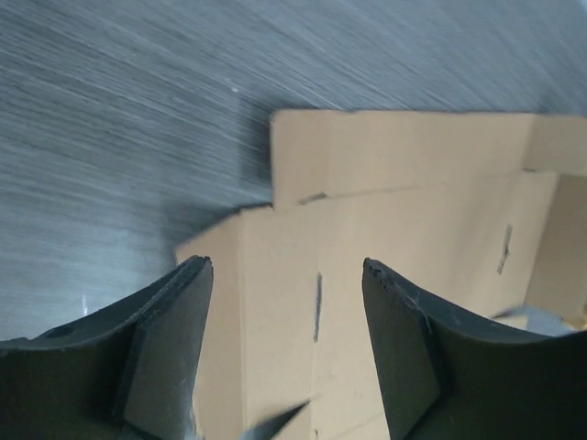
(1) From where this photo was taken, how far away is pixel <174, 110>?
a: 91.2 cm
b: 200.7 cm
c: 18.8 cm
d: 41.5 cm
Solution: c
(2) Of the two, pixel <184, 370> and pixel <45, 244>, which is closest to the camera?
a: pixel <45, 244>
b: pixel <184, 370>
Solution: b
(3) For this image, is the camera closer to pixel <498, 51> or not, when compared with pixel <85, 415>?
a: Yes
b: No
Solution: b
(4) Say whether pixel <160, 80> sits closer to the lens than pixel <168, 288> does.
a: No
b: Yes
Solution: a
